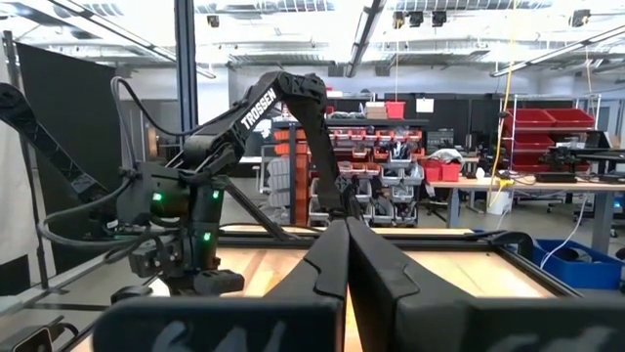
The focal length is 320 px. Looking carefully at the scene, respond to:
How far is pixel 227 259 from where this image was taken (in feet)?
2.30

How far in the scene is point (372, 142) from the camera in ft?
8.03

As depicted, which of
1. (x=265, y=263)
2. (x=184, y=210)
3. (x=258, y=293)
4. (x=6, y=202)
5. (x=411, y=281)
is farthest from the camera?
(x=6, y=202)

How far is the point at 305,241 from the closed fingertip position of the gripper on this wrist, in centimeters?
67.2

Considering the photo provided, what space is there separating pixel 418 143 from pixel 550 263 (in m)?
1.35

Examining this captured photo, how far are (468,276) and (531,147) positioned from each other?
12.699 ft

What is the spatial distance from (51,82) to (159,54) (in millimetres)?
2675

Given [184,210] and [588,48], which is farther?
[588,48]

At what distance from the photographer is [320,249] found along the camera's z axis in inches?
3.14

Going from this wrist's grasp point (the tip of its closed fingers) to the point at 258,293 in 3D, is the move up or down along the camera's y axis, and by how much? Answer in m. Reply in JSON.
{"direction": "down", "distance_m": 0.184}

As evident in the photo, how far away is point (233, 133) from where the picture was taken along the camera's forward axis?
1.524ft

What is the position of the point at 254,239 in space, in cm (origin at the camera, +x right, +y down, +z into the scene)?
(-14.8, 15.2, 78.4)

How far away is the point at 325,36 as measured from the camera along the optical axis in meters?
4.86

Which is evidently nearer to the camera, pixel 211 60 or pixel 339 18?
pixel 339 18

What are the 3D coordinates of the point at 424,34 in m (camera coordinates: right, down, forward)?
(1.633, -2.116, 4.647)

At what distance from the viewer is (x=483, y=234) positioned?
31.02 inches

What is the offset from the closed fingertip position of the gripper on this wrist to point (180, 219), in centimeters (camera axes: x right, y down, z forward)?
(-18.6, 3.6, 30.4)

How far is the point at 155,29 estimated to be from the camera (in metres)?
4.42

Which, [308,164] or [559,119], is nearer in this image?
[308,164]

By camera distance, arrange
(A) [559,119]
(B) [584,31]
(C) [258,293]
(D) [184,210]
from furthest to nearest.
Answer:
(B) [584,31], (A) [559,119], (C) [258,293], (D) [184,210]

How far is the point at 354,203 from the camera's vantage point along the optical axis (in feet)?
2.46

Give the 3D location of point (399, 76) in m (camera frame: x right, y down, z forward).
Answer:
(1.331, -1.564, 4.882)

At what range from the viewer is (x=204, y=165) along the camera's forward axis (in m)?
0.43

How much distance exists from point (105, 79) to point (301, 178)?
2039 mm

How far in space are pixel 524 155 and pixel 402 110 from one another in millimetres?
2210

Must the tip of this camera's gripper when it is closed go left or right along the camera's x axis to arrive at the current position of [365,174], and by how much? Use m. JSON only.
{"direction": "right", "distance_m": 0.384}

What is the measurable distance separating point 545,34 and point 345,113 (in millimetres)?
4019
